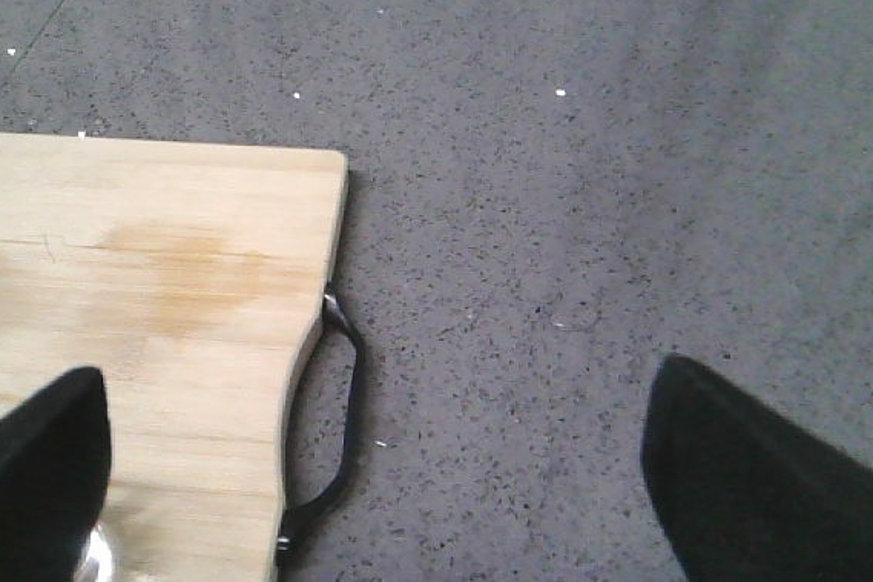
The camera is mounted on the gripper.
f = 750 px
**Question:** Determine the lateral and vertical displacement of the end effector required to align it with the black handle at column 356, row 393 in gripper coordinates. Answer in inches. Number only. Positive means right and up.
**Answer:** -0.4, -4.0

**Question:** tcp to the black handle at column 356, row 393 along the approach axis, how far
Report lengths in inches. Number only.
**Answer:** 6.0

